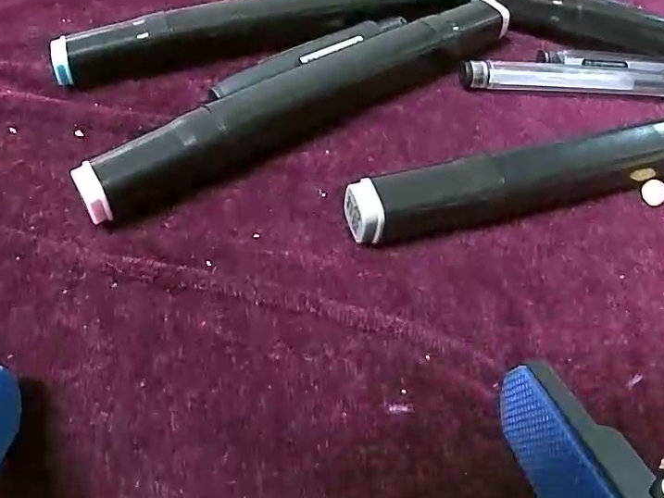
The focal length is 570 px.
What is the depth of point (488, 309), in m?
0.12
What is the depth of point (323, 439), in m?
0.11
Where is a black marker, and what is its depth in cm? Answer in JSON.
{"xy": [285, 108], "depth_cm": 14.8}
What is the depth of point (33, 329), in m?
0.12
